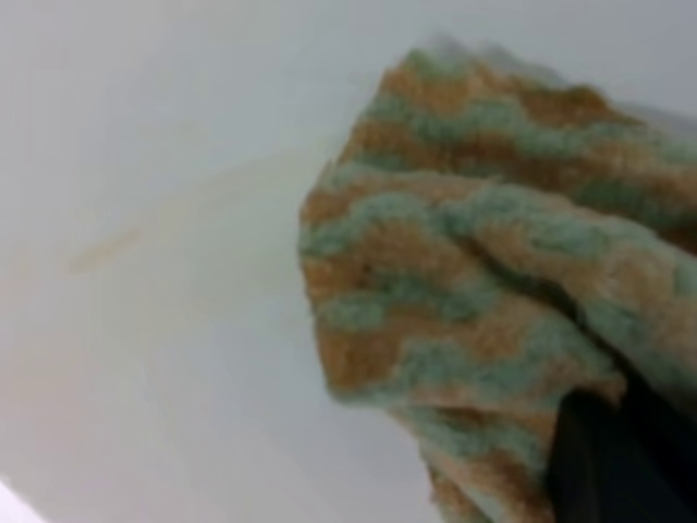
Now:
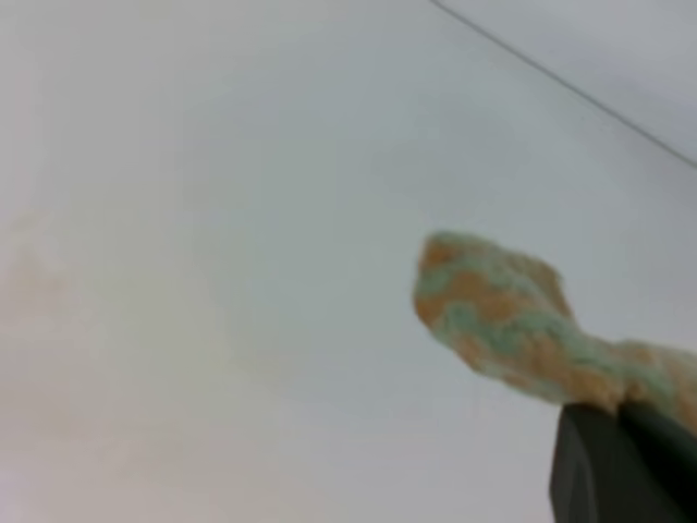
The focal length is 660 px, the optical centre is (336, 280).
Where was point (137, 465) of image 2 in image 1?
out of view
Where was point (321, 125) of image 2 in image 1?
out of view
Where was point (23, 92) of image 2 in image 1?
out of view
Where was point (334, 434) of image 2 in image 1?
out of view
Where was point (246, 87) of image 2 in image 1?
out of view
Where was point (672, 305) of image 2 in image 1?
out of view
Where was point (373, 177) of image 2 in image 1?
out of view
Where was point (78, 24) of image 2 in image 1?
out of view
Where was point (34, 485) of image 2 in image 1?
out of view
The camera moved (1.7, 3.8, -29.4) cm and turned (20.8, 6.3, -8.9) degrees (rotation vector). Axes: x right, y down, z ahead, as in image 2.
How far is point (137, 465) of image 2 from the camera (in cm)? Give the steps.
In image 1: out of view, so can't triangulate
Depth ≈ 35.9 cm
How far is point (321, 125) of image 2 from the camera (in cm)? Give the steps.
In image 1: out of view, so can't triangulate
Depth ≈ 41.6 cm
